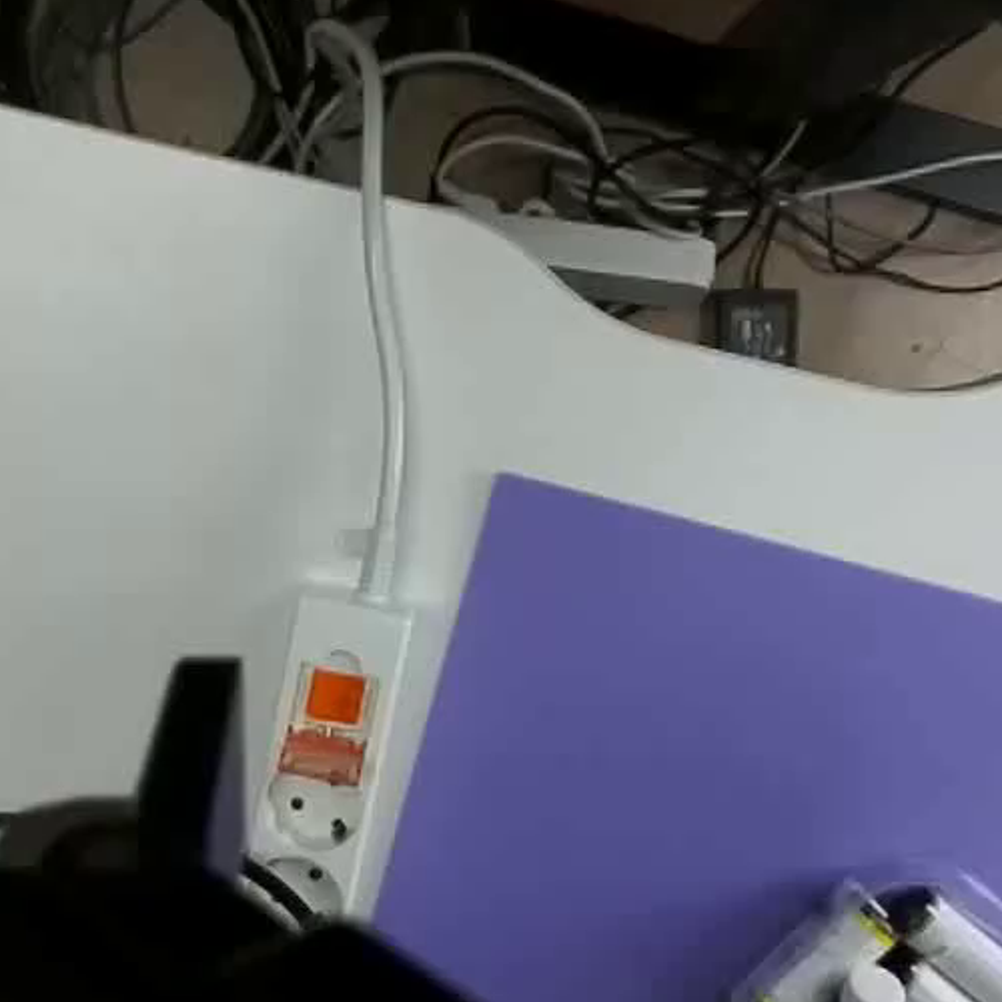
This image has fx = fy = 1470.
Which way should I slide the crop box to centre the power strip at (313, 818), right or left? -> Left
Moving the power strip away from the photo's centre by pulling: which side is the puller on, left or right? -> Left
